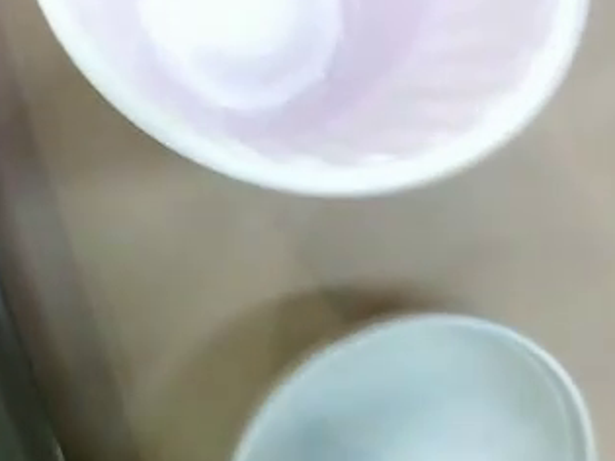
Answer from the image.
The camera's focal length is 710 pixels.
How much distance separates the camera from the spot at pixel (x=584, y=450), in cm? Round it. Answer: 19 centimetres
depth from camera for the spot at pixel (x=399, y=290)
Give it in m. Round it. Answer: 0.23 metres
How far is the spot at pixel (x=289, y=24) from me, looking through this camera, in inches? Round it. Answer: 8 inches
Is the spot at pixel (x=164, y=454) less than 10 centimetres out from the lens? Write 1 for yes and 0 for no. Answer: 0
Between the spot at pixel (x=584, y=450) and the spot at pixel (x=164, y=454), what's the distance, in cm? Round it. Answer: 13 centimetres
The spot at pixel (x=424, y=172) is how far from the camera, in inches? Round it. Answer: 4 inches
